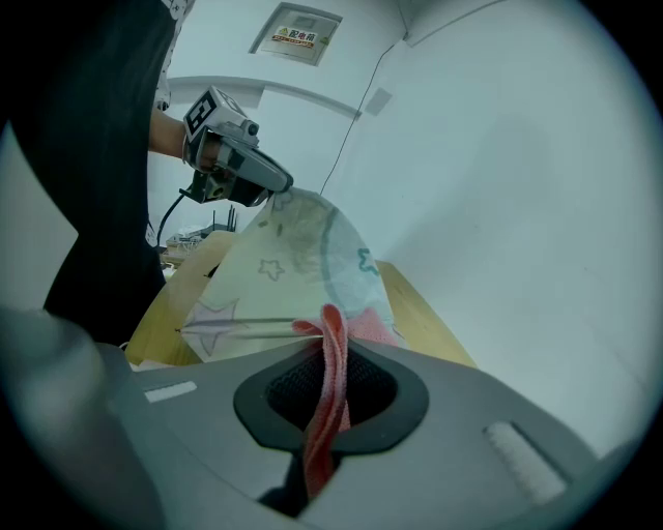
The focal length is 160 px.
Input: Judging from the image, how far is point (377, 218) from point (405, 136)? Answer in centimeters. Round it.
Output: That's roughly 42 cm.
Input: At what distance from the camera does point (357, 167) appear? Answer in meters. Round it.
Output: I'd estimate 0.96 m.
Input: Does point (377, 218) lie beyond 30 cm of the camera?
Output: yes
